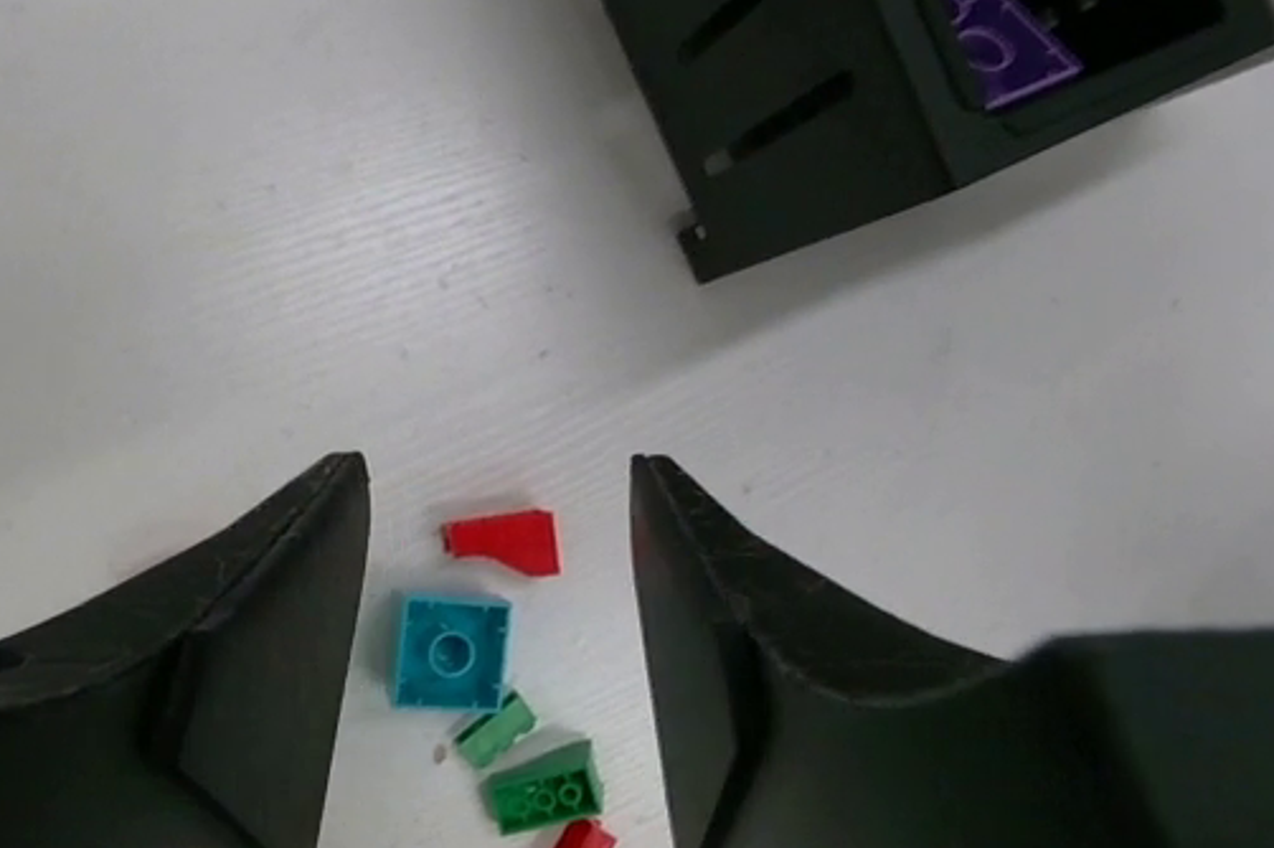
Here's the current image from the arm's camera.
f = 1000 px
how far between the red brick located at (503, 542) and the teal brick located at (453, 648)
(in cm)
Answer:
About 3.4 centimeters, straight-line.
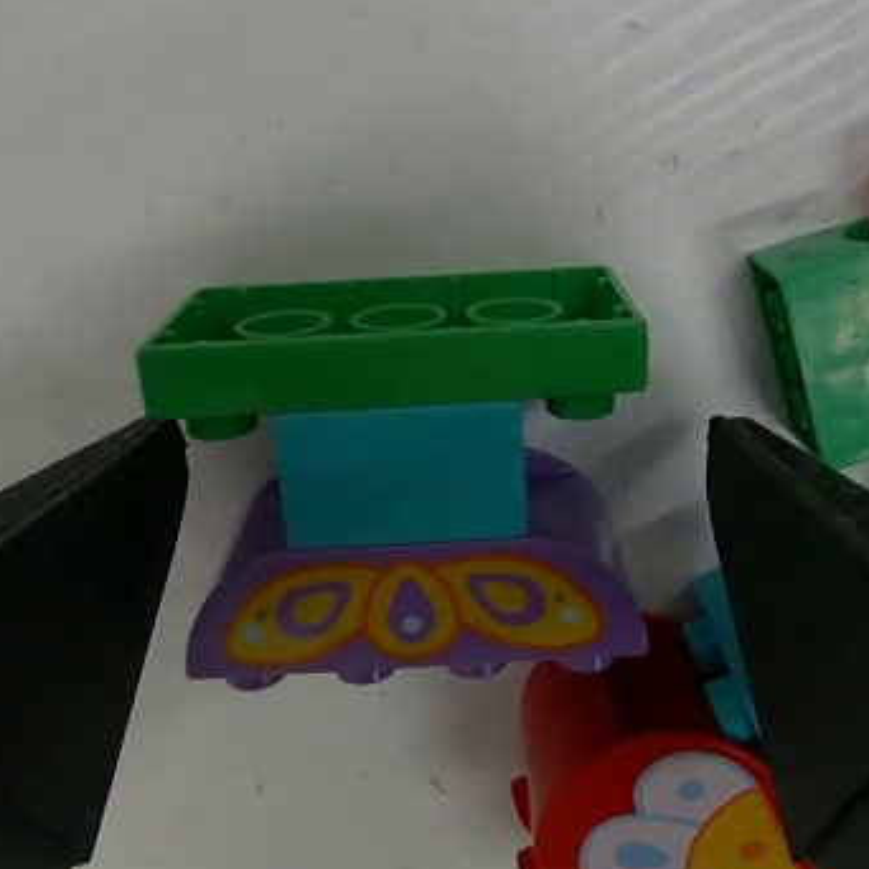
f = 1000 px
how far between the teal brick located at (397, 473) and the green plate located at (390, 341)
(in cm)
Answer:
About 1.7 centimeters, straight-line.
